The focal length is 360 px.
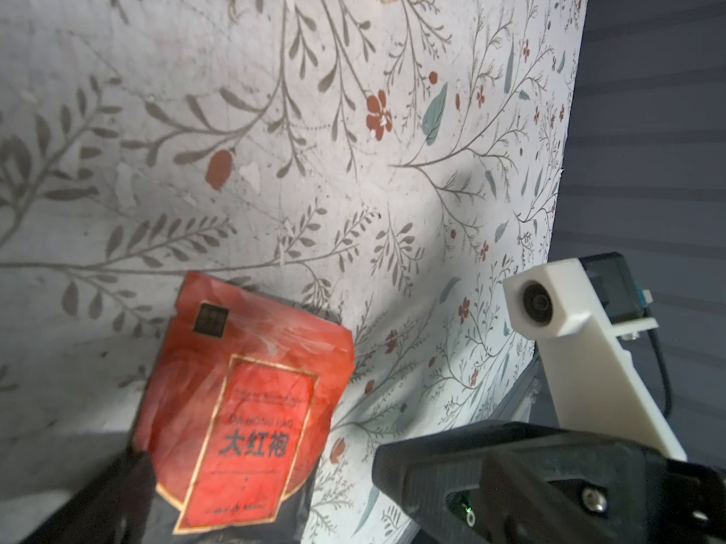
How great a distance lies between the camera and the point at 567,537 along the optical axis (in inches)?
2.83

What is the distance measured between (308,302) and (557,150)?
1.257 feet

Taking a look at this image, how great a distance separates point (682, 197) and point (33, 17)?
0.564 meters

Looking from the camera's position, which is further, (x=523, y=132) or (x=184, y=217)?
(x=523, y=132)

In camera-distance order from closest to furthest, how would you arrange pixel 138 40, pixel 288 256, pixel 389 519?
pixel 138 40 < pixel 288 256 < pixel 389 519

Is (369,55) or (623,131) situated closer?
(369,55)

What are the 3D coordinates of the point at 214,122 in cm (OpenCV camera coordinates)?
(-4.1, -3.8, 9.2)

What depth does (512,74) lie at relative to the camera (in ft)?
0.879

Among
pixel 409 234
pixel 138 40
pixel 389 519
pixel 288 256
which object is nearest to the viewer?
pixel 138 40

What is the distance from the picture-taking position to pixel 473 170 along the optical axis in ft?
0.793

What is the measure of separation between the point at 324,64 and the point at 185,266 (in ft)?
0.261

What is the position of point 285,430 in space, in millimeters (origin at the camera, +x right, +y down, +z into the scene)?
(-28, 53, 126)

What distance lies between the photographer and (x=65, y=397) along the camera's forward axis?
7.3cm

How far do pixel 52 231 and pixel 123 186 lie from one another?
1.7cm

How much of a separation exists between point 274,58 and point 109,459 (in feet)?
0.373

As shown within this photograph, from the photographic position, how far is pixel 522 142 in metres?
0.312

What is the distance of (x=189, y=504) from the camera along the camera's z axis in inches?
4.07

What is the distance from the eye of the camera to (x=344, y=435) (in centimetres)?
17.4

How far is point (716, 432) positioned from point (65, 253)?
63.6 cm

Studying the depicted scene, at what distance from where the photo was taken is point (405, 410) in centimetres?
22.3

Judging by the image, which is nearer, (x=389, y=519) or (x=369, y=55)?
(x=369, y=55)

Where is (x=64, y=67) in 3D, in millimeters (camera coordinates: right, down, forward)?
(-60, -39, 64)

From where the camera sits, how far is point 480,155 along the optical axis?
24.6 cm
